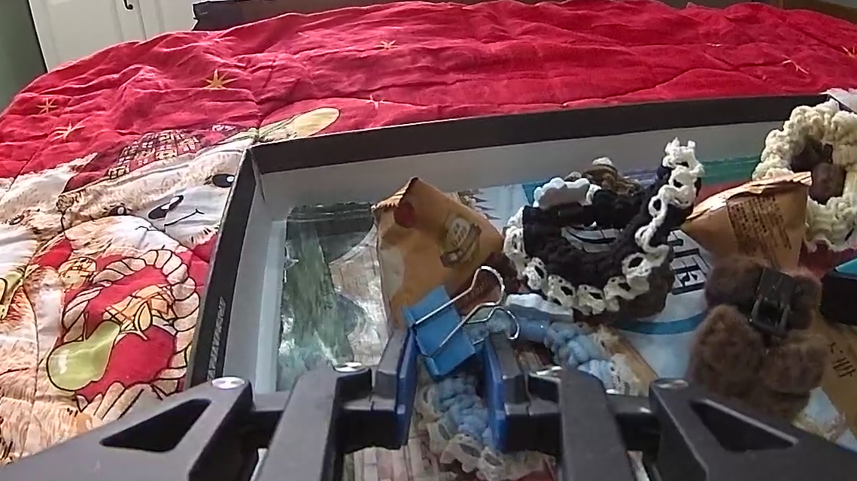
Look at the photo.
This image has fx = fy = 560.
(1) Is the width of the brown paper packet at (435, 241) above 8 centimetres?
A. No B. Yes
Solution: A. No
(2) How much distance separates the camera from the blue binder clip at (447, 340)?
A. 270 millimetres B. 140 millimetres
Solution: B. 140 millimetres
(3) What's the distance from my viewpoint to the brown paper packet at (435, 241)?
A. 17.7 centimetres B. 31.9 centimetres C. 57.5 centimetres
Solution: A. 17.7 centimetres
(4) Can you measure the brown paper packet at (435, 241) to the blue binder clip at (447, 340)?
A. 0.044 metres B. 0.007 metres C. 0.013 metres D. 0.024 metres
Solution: A. 0.044 metres
